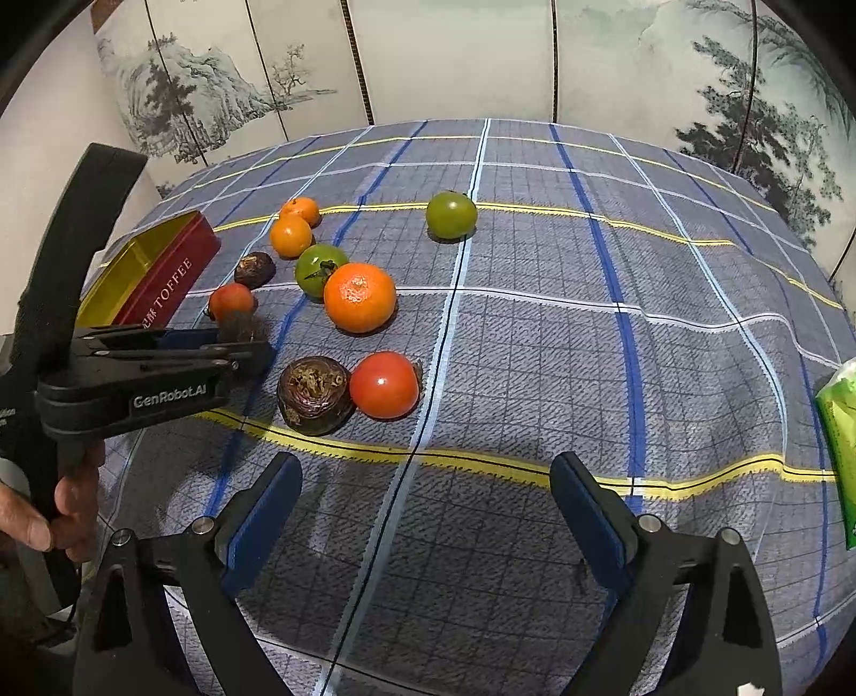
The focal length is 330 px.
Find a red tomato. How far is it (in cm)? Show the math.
Position in the image: (384, 385)
Opposite edges: (351, 397), (416, 375)
Span in pixels = √((416 - 351)² + (397 - 375)²) = 69 px
Physical span ≈ 3.1 cm
Distance = focal length · physical span / span in pixels = 330 · 3.1 / 69 = 14.8 cm
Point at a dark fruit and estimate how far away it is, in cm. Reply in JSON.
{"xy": [313, 397], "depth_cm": 14.6}
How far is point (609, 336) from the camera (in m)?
0.168
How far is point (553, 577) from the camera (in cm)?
10.7
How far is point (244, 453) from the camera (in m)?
0.156
